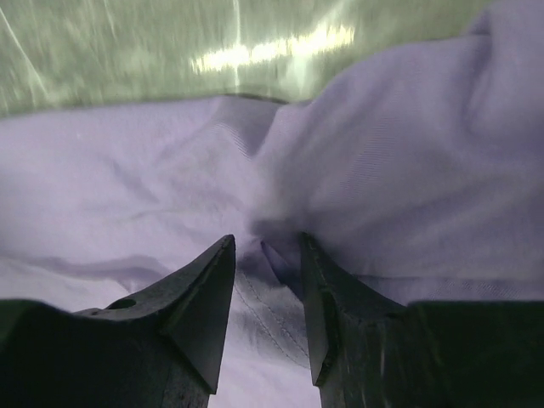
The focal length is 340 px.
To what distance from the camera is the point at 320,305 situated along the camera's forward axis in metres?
0.080

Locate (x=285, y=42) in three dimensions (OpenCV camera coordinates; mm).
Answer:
(2, -57, 117)

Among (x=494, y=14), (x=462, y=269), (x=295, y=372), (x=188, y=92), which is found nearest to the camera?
(x=494, y=14)

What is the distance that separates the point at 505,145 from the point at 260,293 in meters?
0.121

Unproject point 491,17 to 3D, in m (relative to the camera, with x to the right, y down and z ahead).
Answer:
(0.059, -0.051, 0.091)

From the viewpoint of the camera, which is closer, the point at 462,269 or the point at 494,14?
the point at 494,14

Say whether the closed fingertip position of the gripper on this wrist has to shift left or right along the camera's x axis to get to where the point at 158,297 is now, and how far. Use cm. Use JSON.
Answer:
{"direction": "left", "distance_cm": 2.4}

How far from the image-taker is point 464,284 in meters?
0.125

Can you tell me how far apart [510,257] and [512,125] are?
0.046 metres

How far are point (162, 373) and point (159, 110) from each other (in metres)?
0.118

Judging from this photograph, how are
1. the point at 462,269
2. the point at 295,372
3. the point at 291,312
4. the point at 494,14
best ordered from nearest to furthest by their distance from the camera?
the point at 494,14, the point at 462,269, the point at 291,312, the point at 295,372

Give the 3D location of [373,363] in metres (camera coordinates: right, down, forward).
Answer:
(0.014, 0.023, 0.048)

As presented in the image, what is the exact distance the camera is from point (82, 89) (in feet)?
0.552

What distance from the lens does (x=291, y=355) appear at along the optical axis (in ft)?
0.580

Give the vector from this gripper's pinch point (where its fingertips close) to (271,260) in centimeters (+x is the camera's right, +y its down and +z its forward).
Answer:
(0.2, 0.9, 0.9)

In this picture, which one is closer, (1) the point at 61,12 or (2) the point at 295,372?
(1) the point at 61,12

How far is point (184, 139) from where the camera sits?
15.1 centimetres

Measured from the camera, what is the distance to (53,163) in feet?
0.649

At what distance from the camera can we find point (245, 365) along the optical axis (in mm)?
208

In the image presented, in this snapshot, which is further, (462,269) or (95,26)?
(95,26)

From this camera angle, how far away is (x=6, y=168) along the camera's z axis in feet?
0.735

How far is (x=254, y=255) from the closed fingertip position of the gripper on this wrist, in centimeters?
1.4

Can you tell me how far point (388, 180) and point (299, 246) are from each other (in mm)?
51

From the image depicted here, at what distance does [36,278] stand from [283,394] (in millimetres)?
234

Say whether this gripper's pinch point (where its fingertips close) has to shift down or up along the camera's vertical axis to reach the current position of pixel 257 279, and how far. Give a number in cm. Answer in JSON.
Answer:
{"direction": "down", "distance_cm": 1.9}

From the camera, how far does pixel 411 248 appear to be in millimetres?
126

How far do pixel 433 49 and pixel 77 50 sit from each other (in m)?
0.157
